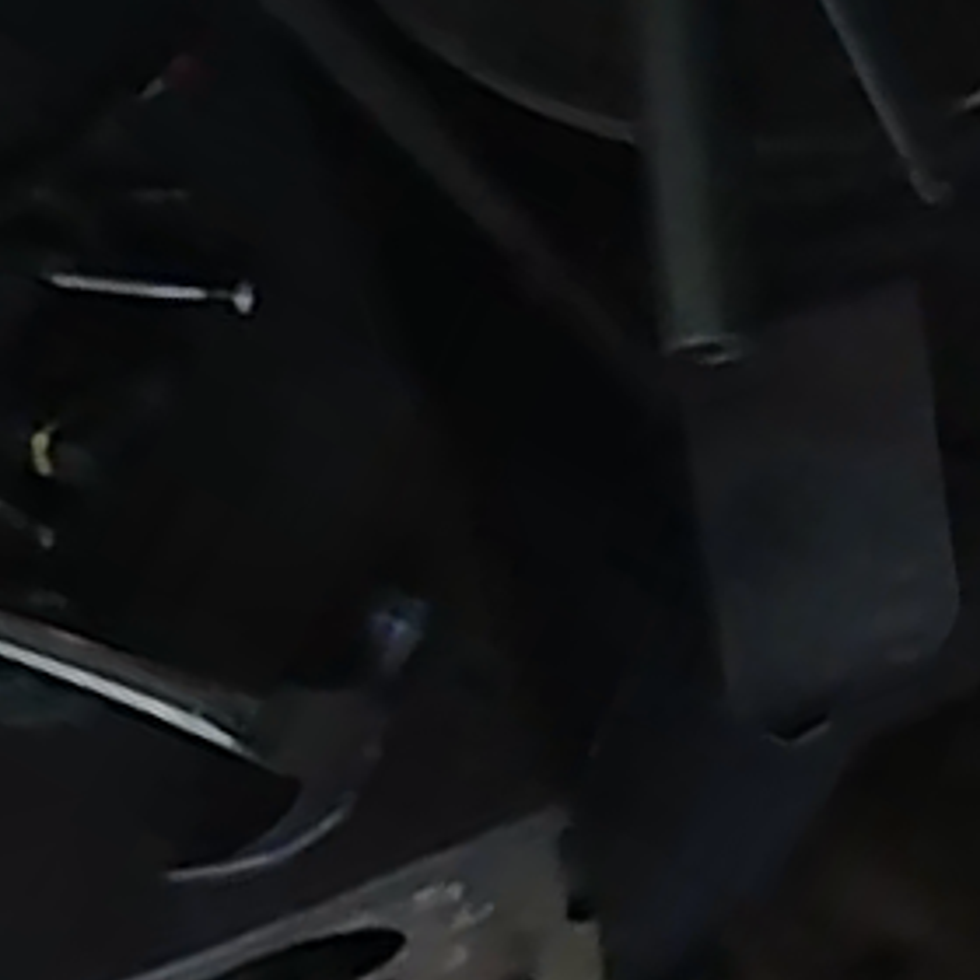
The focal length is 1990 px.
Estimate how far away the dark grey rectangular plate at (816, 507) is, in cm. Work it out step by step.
Edges: (782, 318), (842, 706)
True size ≈ 23.2 cm
Size in the image = √((842 − 782)² + (706 − 318)²) = 393 px
Distance from the camera = focal length × true size ÷ size in the image = 1990 × 23.2 ÷ 393 = 117.5 cm
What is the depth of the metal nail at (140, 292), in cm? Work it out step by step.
Edges: (42, 281), (256, 296)
True size ≈ 9.1 cm
Size in the image = √((256 − 42)² + (296 − 281)²) = 215 px
Distance from the camera = focal length × true size ÷ size in the image = 1990 × 9.1 ÷ 215 = 84.2 cm
